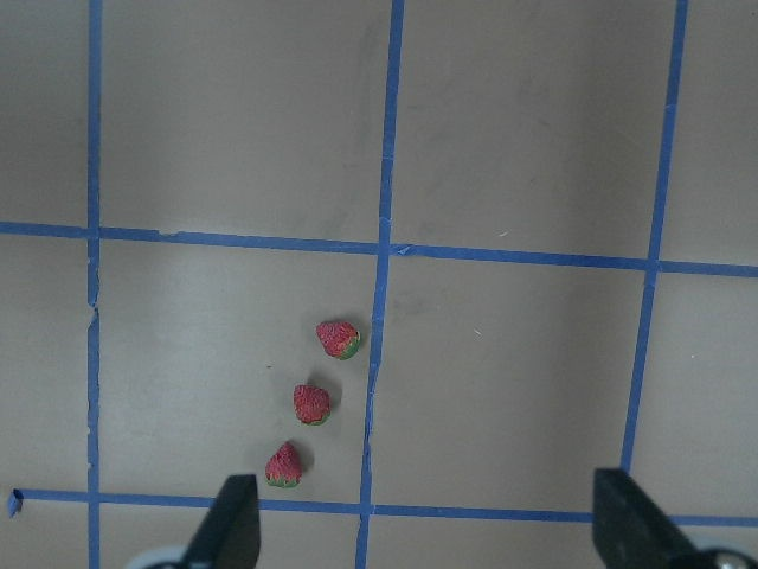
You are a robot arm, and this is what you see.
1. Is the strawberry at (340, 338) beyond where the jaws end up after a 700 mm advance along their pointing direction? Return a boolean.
false
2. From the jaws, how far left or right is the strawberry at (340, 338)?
left 48 mm
